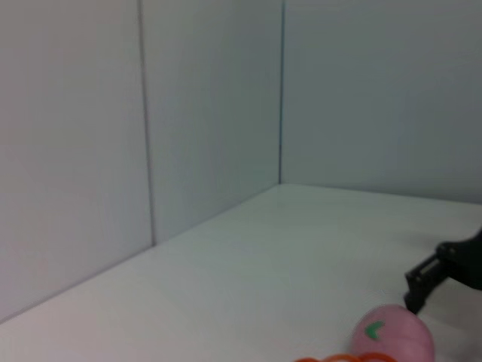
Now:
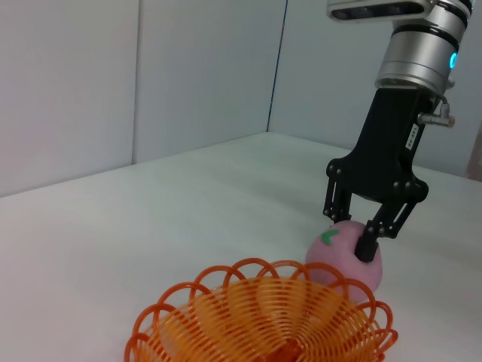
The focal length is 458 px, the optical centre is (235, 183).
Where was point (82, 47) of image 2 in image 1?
[92, 146]
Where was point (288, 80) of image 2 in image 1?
[292, 130]
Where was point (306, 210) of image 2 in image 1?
[340, 272]
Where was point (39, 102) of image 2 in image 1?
[56, 209]
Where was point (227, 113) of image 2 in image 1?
[238, 175]
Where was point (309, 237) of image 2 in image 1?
[351, 306]
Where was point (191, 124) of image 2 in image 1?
[206, 193]
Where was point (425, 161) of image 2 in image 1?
[446, 193]
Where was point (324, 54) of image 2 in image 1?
[325, 101]
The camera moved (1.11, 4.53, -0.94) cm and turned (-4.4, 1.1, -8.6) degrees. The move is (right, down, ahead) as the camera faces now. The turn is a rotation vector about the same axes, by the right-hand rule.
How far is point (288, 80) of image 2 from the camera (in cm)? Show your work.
In image 1: (292, 130)
Lens distortion: small
Without the rotation = (292, 130) rotated by (4.4, -1.1, 8.6) degrees = (294, 103)
Parallax in y = 103 − 80 = 23 px
Pixels from centre = 103 − 183 = -80 px
Depth = (focal length × move down − pixels from centre × move ahead) ÷ parallax = (458 × 4.53 − (-80) × (-0.94)) ÷ 23 = (2074.74 − 75.2) ÷ 23 = 1999.54 ÷ 23 = 86.9 cm
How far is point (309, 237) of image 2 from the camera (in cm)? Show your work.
In image 1: (351, 306)
Lens distortion: small
Without the rotation = (351, 306) rotated by (4.4, -1.1, 8.6) degrees = (323, 283)
Parallax in y = 283 − 237 = 46 px
Pixels from centre = 283 − 183 = 100 px
Depth = (focal length × move down − pixels from centre × move ahead) ÷ parallax = (458 × 4.53 − 100 × (-0.94)) ÷ 46 = (2074.74 − (-94)) ÷ 46 = 2168.74 ÷ 46 = 47.1 cm
